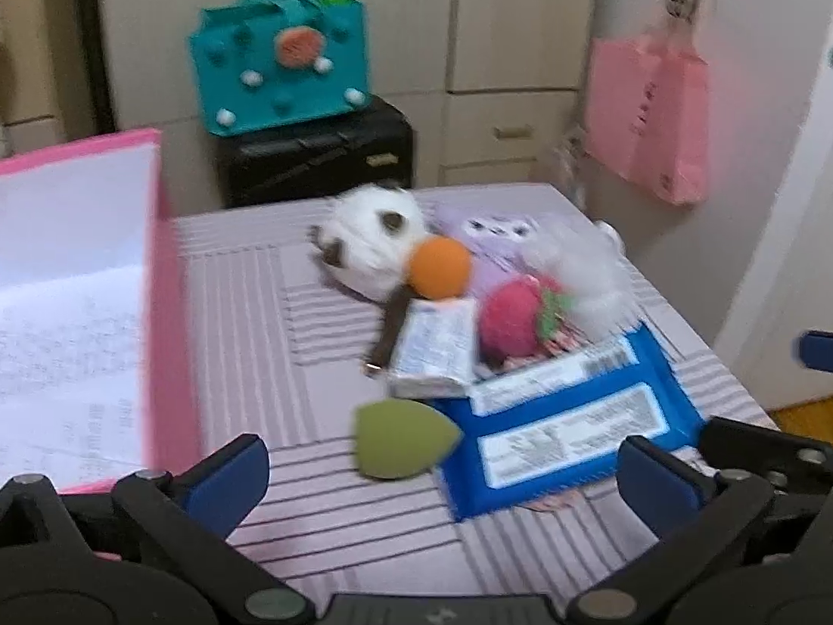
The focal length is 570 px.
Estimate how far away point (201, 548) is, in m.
0.072
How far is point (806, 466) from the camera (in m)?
0.137
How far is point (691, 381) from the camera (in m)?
0.354
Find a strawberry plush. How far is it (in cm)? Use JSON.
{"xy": [519, 315], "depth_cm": 31.8}
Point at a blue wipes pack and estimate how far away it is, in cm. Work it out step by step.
Position in the image: (553, 433)
Opposite edges: (439, 467), (677, 382)
Apparent size = sqrt((677 - 439)^2 + (467 - 382)^2) = 253 px
Real size ≈ 13.1 cm
Depth = focal length * real size / apparent size = 570 * 13.1 / 253 = 29.5 cm
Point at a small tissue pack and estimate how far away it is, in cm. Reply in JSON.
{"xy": [436, 349], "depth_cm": 32.2}
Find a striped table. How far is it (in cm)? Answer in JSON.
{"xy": [311, 448], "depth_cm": 29.1}
